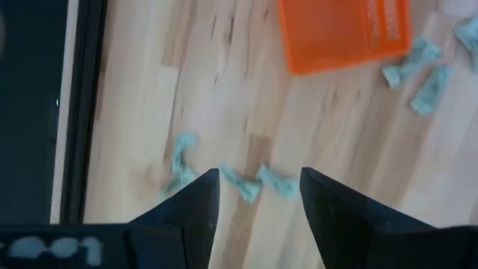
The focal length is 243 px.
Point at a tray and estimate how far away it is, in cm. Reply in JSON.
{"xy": [345, 31], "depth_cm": 26.8}
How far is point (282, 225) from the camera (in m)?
0.315
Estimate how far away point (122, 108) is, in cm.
29.7
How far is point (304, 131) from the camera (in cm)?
29.2
